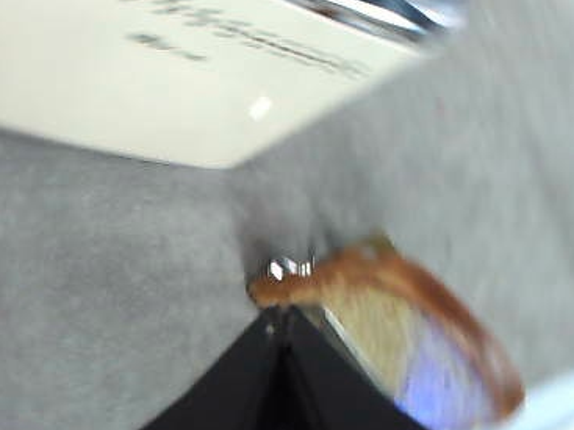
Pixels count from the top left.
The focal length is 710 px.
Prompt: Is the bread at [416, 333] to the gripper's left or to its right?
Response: Right.

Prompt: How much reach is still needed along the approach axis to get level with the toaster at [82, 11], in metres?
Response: About 0.150 metres.

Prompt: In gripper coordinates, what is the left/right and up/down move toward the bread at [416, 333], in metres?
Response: Right by 0.077 metres, down by 0.151 metres.

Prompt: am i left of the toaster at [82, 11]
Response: No.

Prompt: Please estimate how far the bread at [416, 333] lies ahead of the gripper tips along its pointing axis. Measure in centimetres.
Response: About 24.7 centimetres.

